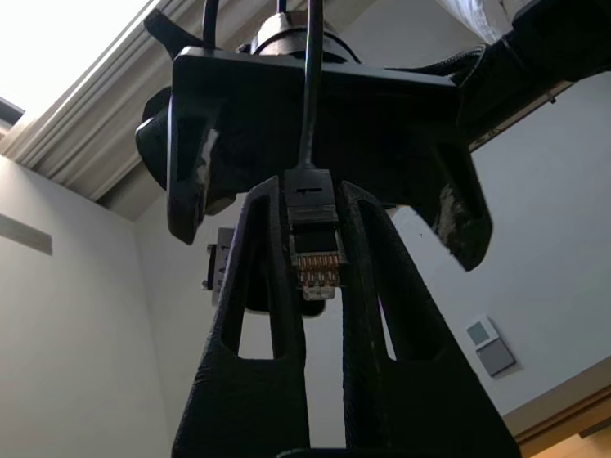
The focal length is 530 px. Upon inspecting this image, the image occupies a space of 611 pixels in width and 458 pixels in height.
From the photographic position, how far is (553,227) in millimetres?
1716

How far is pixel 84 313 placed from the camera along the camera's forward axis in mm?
2176

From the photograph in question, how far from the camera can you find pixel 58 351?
6.352ft

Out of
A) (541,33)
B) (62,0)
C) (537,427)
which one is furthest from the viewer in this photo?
(62,0)

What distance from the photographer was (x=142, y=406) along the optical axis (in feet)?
6.898

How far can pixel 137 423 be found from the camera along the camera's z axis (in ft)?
6.630

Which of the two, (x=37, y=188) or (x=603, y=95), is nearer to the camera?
(x=603, y=95)

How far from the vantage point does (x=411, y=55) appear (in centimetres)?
226.6

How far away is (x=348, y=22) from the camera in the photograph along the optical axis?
255.3cm

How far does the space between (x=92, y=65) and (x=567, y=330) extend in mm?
2124

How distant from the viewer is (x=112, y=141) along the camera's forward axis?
8.509 ft

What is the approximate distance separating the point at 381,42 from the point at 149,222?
1518mm

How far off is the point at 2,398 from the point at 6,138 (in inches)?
51.22

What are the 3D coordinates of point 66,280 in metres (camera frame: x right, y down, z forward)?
(-1.029, 0.220, 2.214)

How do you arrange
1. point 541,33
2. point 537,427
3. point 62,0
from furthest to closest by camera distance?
point 62,0, point 537,427, point 541,33

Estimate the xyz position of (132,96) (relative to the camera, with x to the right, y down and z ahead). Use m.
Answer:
(-0.832, -0.640, 2.482)

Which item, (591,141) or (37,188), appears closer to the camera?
(591,141)

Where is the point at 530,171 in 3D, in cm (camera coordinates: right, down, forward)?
(75.1, -19.5, 182.6)

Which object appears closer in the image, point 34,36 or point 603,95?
point 603,95

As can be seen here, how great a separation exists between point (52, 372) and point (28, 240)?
2.055 ft

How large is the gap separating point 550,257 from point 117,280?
1847 mm

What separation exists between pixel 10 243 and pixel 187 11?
4.119 feet

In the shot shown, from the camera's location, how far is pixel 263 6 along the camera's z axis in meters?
2.386
